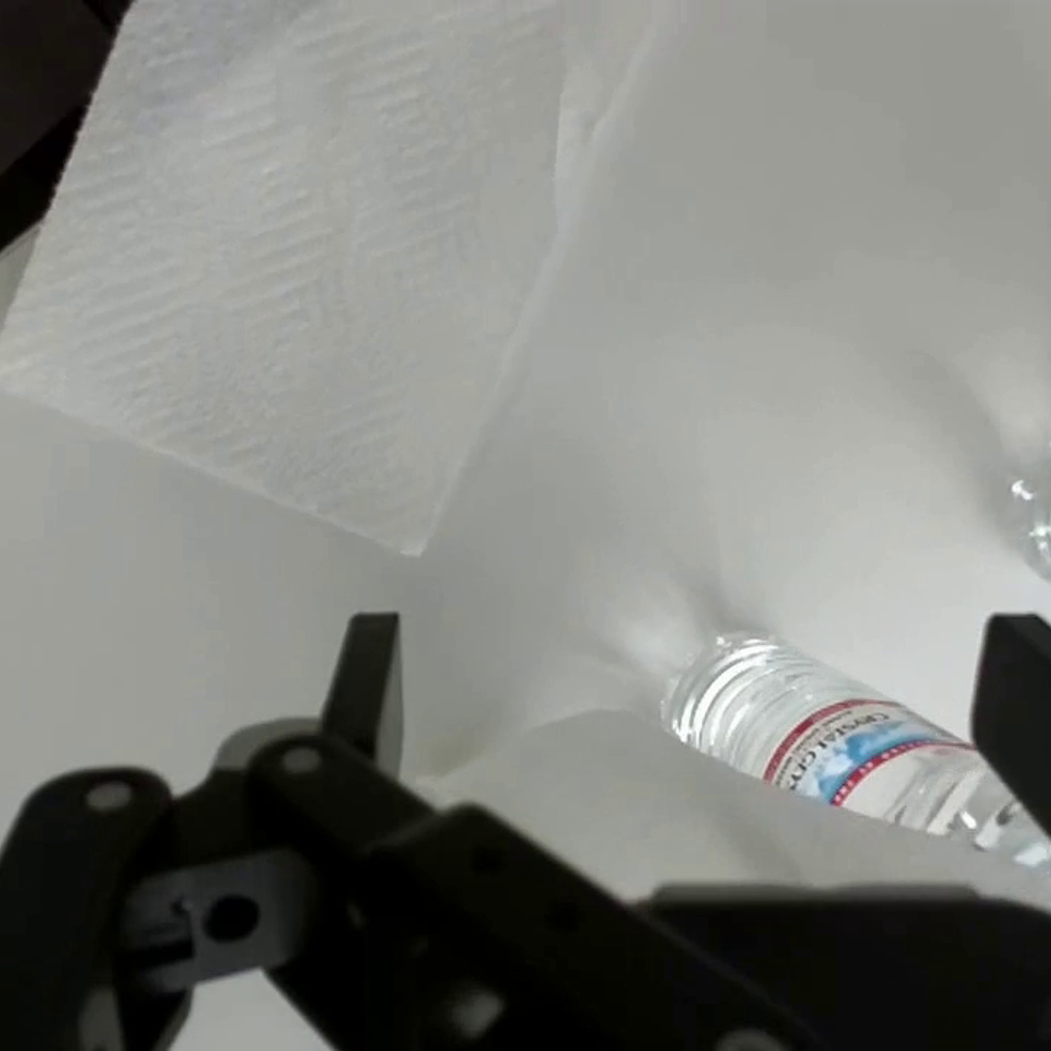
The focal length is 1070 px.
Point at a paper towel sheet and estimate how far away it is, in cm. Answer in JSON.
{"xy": [295, 276], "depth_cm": 35.8}
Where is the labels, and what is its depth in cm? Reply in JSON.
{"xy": [851, 746], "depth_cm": 31.8}
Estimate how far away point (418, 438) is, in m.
0.38
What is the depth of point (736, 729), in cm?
36.4
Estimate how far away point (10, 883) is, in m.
0.10
